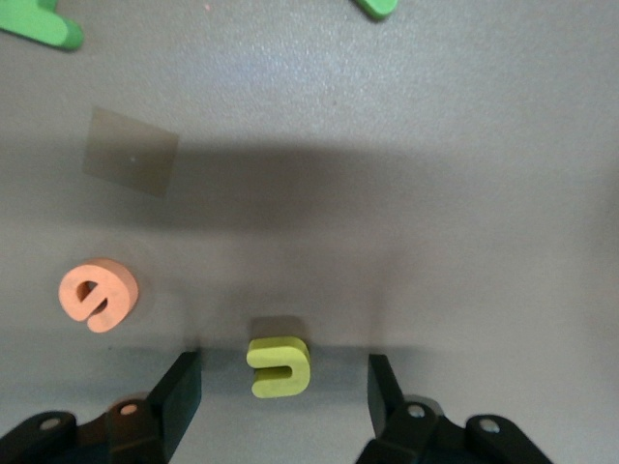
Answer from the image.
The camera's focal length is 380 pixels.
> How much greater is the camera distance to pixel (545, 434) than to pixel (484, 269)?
2 cm
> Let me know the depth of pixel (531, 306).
15 cm
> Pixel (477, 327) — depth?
15 cm
